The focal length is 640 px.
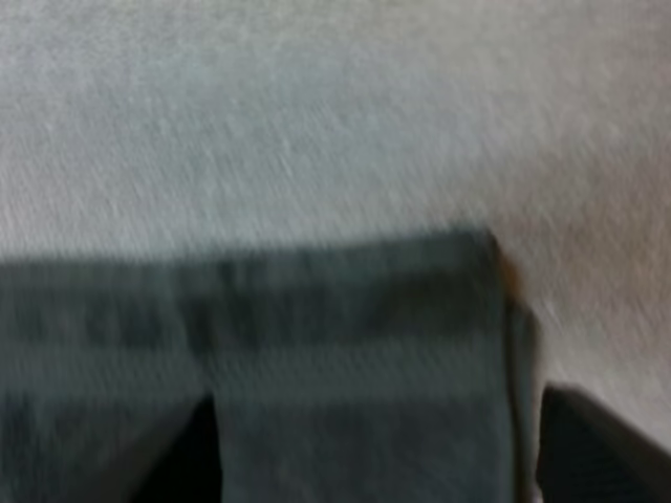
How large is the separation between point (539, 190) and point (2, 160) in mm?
276

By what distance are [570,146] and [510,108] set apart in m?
0.029

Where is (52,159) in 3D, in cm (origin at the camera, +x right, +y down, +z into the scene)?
(-15.0, -5.3, 33.3)

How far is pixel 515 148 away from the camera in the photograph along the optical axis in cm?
26.6

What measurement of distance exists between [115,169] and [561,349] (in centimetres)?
22.6

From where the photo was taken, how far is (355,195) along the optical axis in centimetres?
28.3

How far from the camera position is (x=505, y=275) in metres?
0.267

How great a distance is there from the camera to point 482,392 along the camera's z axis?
26.4 cm

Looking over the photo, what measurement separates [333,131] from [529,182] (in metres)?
0.088

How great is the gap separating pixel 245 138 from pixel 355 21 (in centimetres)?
7.2

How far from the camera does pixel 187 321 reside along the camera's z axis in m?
0.301

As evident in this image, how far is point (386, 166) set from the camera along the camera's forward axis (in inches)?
11.02

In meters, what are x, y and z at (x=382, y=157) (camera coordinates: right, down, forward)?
(0.017, -0.046, 0.280)

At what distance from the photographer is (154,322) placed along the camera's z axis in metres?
0.306

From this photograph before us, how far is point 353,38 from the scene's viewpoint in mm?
284

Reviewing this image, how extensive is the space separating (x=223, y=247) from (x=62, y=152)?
10.5cm

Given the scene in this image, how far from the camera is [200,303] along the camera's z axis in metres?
0.299

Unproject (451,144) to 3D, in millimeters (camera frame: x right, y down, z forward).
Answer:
(46, -50, 273)
